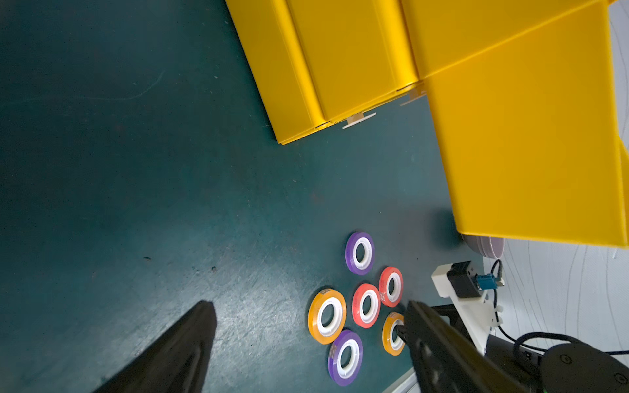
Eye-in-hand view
[request] The purple roll at pixel <341, 374> sits on which side of the fingers, left or right?
[reply] Right, no doubt.
[request] How much further along its pointing direction must the tool tip go to reach the level of the purple roll at pixel <341, 374>? Roughly is fine.
[reply] Around 8 centimeters forward.
[request] According to the camera on the gripper, do we move up or down to point at the purple roll at pixel <341, 374>?
[reply] Nudge it down.
